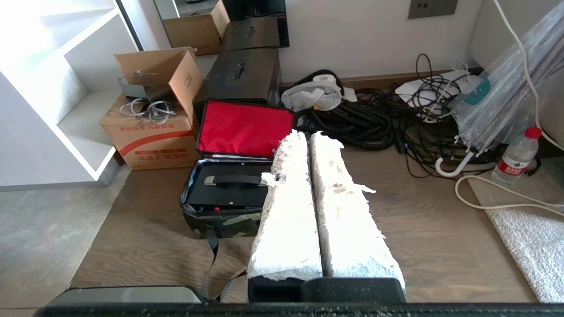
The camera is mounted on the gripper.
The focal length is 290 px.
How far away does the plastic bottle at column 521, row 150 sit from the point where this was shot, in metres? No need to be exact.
0.78m from the camera.
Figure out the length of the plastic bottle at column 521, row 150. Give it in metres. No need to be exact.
Looks like 0.20m.
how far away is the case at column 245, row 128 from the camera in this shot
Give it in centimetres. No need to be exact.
89cm or so.
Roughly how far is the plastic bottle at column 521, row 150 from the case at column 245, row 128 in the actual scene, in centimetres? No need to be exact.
approx 79cm
